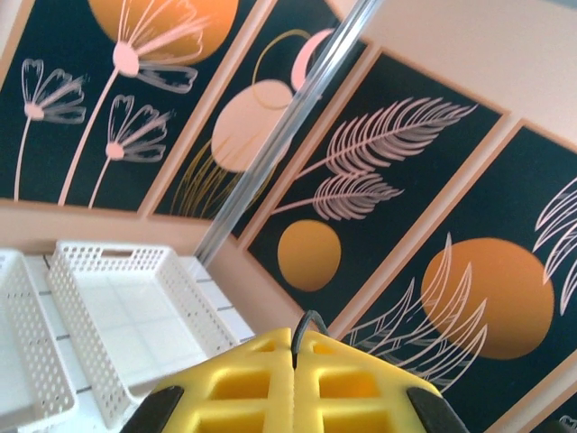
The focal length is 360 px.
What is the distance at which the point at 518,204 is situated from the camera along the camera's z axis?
668 millimetres

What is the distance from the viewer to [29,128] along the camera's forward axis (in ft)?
1.79

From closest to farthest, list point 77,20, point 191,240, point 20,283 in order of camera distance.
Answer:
point 77,20 → point 20,283 → point 191,240

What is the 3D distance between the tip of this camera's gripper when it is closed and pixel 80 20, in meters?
0.59

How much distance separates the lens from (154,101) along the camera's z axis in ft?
2.15

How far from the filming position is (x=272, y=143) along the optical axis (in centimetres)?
94.5

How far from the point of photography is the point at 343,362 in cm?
7.3

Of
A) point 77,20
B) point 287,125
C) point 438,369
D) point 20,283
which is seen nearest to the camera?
point 77,20

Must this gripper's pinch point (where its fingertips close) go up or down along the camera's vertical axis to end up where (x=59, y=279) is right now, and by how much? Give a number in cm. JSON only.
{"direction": "down", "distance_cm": 7.0}

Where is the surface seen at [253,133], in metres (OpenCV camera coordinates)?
(-0.083, -0.212, 0.895)

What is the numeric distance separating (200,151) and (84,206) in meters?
0.27

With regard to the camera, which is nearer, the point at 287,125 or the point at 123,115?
the point at 123,115

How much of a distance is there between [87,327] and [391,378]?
0.59 meters

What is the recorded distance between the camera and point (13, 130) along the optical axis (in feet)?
1.74

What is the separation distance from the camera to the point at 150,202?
808 mm

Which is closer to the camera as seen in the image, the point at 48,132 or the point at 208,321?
the point at 48,132

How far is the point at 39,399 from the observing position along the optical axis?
1.510 ft

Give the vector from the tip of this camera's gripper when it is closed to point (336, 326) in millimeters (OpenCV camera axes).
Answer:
(117, 220, 749)

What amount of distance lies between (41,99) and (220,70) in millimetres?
318

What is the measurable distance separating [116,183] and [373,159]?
0.56m

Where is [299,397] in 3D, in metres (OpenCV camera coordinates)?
(0.002, 0.031, 0.062)

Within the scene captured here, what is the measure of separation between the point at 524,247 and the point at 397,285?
0.25 meters

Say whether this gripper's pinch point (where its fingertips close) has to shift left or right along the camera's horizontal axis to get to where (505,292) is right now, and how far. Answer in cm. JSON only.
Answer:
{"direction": "right", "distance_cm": 41.3}

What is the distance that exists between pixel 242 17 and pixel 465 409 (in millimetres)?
865

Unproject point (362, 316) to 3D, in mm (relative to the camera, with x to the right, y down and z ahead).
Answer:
(174, 222, 812)

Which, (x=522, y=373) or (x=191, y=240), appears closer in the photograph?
(x=522, y=373)

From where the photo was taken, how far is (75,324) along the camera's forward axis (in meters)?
0.57
